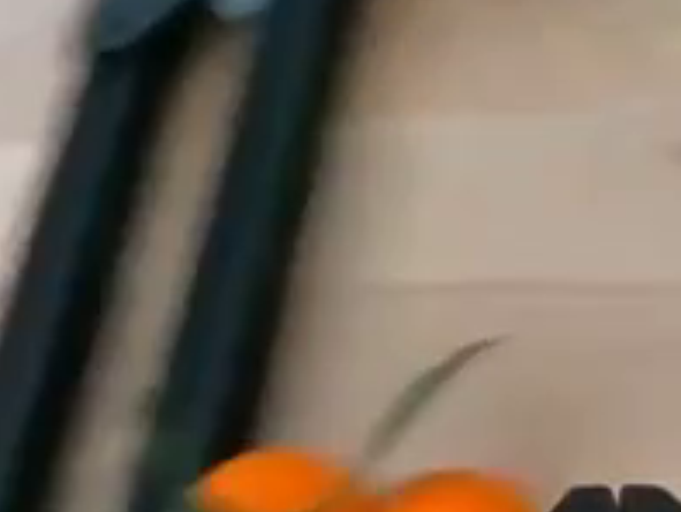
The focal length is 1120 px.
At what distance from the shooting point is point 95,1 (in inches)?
13.65

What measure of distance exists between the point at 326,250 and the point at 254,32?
2.74 inches

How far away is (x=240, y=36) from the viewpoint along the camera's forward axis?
334mm

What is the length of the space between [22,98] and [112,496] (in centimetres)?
14.2

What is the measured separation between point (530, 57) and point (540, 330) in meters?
0.077

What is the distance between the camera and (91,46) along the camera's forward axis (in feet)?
1.113

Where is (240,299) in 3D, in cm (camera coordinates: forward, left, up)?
(27.6, 2.3, -1.1)

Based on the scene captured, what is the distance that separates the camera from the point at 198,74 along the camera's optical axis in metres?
0.337

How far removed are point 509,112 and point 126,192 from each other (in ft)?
0.363

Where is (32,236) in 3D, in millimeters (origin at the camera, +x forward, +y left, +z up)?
(323, 83, 4)

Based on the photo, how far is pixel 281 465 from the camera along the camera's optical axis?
0.240 m

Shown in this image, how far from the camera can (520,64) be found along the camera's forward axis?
288 millimetres

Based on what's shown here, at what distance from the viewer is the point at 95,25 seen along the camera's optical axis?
341 mm

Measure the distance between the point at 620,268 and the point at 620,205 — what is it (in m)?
0.016

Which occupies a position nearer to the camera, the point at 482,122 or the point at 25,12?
the point at 482,122

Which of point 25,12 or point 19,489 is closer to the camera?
point 19,489

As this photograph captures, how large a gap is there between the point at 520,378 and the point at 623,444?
0.029m

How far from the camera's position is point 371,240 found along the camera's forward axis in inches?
11.19

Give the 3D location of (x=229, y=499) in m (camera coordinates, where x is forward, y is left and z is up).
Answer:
(0.237, 0.022, -0.051)

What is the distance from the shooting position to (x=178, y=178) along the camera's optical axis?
321 mm
